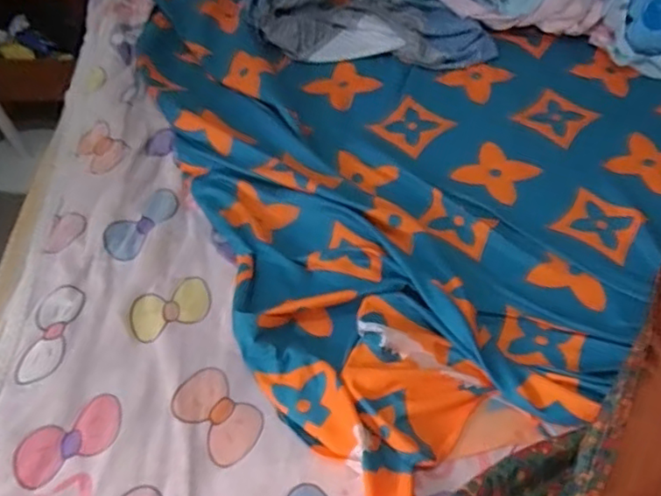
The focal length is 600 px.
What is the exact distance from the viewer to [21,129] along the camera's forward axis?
2.273 m

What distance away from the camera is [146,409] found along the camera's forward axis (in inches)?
37.74

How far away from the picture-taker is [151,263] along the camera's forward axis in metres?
1.154

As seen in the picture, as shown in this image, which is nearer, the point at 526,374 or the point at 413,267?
the point at 526,374

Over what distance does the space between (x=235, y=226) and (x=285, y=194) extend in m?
0.114

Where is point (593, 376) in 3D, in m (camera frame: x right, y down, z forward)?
(0.413, 0.202, 0.893)

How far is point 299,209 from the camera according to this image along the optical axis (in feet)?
3.839

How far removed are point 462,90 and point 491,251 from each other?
47.1 centimetres

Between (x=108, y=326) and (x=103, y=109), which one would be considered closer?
(x=108, y=326)

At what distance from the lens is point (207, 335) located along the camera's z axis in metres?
1.056

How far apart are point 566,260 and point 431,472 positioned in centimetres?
48.9

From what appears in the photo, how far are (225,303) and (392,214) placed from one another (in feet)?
1.120

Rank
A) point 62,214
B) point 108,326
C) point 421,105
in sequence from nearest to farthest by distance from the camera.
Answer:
point 108,326 → point 62,214 → point 421,105

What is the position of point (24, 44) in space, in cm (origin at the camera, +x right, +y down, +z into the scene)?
(-97.8, -64.5, 218.2)

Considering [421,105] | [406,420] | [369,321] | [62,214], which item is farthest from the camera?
[421,105]

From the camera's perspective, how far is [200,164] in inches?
51.48

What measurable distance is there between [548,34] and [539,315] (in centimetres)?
82.1

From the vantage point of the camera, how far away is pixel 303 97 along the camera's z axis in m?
1.421

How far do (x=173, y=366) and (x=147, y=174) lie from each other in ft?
1.534

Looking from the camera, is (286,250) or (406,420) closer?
(406,420)

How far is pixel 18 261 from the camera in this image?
121.9 centimetres

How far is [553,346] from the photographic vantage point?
96.1 centimetres

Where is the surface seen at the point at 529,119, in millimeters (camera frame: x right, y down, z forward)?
(444, -282, 1343)
